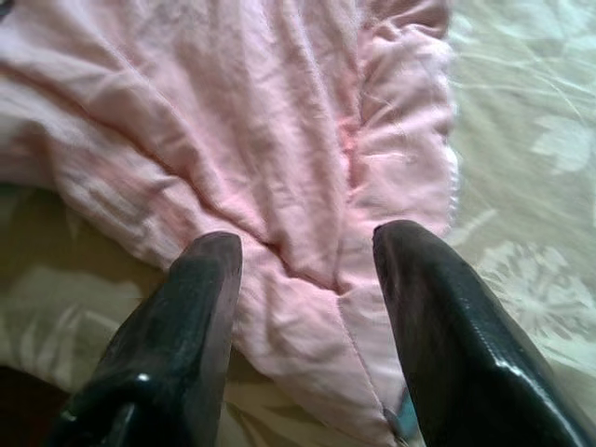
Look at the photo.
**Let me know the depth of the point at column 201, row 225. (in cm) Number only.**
15.0

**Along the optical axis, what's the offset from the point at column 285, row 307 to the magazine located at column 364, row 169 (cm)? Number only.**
Not in the image.

